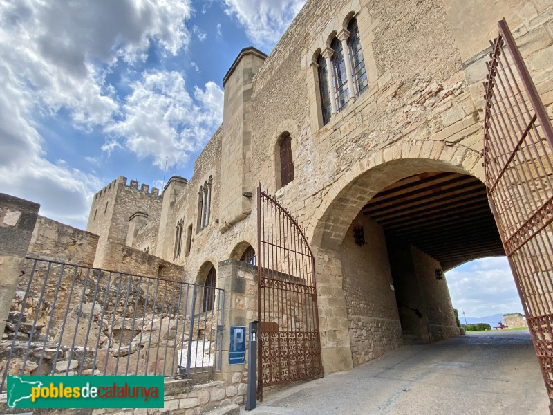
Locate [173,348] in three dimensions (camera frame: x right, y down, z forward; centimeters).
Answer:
(-128, 175, 395)

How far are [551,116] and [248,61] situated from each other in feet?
32.6

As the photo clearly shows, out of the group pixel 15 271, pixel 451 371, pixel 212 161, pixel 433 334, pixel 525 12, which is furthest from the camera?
pixel 212 161

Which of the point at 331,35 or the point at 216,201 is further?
the point at 216,201

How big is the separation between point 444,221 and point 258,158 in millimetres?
5842

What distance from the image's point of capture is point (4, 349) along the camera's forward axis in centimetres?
335

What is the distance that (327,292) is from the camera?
642 centimetres

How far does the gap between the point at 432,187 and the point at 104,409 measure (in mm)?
7033

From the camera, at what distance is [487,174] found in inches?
140

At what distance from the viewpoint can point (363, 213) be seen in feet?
28.4

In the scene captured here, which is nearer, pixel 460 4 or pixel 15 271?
pixel 15 271

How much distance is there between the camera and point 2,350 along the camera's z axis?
3.32 metres

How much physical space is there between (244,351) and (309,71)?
6577 mm

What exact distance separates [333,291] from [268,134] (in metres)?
4.97

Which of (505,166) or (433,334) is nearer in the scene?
(505,166)

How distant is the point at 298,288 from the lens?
18.6ft

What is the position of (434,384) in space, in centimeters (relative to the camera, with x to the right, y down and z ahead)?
(217, 244, 436)

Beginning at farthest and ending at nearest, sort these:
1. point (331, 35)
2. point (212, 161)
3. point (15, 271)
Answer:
point (212, 161)
point (331, 35)
point (15, 271)

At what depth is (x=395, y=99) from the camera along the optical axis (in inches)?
219

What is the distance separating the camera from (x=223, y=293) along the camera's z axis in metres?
4.57

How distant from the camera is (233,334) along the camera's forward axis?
4.34 metres

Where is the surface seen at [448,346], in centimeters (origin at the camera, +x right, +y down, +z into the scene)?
(455, 366, 836)

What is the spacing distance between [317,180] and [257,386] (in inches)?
159
